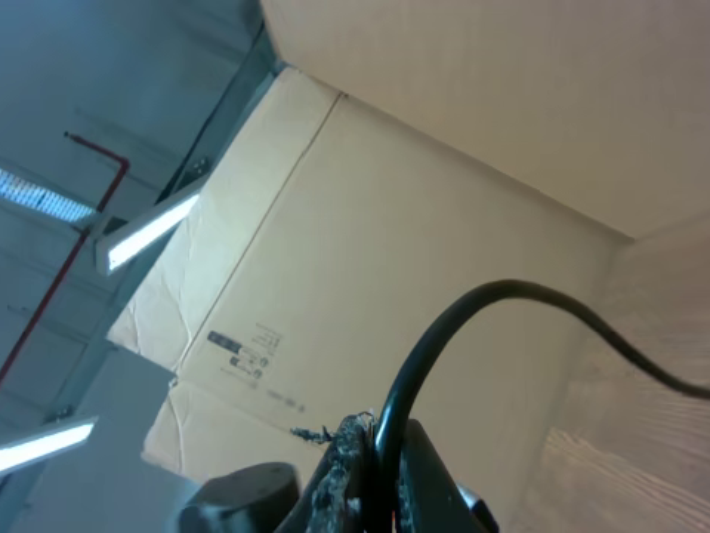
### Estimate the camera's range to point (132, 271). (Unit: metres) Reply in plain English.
About 4.618 m from the camera.

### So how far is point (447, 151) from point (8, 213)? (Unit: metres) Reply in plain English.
About 3.963 m apart.

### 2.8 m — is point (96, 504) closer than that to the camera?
no

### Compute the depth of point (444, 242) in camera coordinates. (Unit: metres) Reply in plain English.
Maybe 1.034 m.

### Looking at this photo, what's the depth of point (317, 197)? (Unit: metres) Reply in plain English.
1.088 m, roughly.

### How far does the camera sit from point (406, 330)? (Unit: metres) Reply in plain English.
Estimated at 1.016 m.

